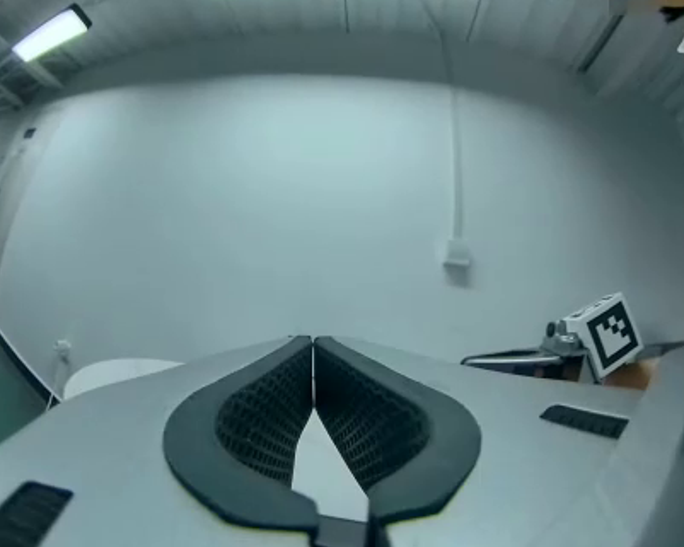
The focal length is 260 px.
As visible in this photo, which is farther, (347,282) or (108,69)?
(108,69)

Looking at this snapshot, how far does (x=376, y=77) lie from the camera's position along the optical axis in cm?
106.4

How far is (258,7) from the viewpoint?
94.2 centimetres

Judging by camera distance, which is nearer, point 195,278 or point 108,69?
point 195,278

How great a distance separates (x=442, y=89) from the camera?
1047 millimetres

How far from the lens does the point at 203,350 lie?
95.9 cm

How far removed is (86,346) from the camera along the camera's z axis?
96.3cm

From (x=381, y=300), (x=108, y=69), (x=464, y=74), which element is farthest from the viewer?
(x=108, y=69)

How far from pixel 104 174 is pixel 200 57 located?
99.4 cm

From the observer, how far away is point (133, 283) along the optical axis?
991 mm

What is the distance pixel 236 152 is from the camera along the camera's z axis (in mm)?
1042

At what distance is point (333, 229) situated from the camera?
0.99 m

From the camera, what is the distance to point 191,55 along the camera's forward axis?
1136 millimetres

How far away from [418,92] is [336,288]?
101.2 centimetres

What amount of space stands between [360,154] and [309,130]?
0.886ft

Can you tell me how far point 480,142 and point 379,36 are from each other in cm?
87.2

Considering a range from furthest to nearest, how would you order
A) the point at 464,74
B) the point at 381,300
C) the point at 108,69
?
the point at 108,69, the point at 464,74, the point at 381,300

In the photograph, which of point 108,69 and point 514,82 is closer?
point 514,82

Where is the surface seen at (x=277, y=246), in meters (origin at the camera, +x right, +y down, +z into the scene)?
(-0.254, -0.103, 0.993)

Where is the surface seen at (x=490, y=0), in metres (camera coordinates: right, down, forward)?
(0.843, -1.316, 0.777)

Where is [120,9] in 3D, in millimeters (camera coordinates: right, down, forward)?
(-1494, -1719, 754)

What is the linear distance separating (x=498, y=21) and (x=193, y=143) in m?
1.82

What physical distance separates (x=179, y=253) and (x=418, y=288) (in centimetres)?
99.6
